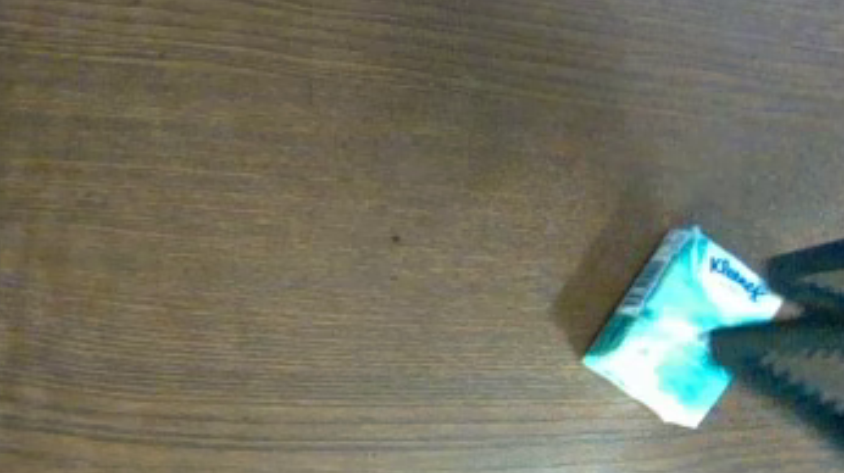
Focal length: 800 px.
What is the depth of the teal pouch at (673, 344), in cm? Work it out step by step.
Physical size ≈ 7.4 cm
Endpoints: (636, 398), (732, 260)
Size in pixels = √((732 - 636)² + (398 - 260)²) = 168 px
Distance from the camera = focal length · physical size / size in pixels = 800 · 7.4 / 168 = 35.2 cm
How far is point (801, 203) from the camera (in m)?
0.385
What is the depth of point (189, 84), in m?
0.341
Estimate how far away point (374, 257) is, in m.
0.352
